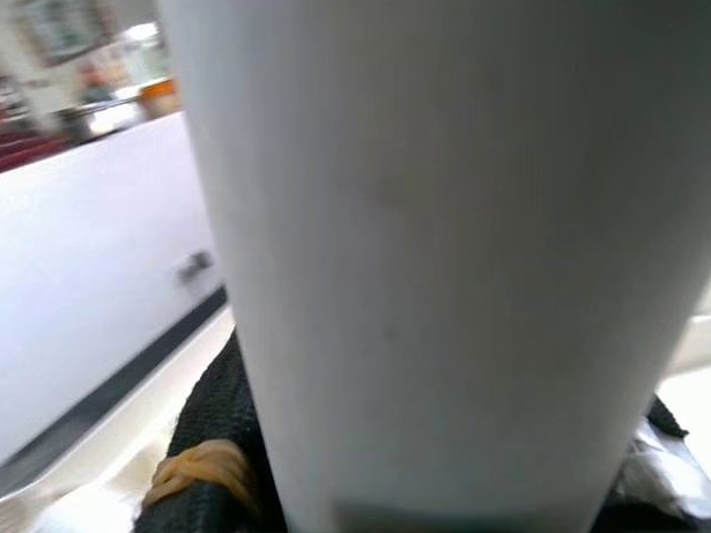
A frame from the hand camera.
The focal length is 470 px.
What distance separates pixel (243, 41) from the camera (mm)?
About 39 mm from the camera.
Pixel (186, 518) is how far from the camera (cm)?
It's roughly 6.0 cm from the lens.
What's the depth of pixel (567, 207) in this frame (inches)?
I'd estimate 1.6 in.
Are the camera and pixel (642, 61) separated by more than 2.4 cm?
Yep
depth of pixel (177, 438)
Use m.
0.067 m or so.
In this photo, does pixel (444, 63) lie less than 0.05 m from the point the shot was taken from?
Yep
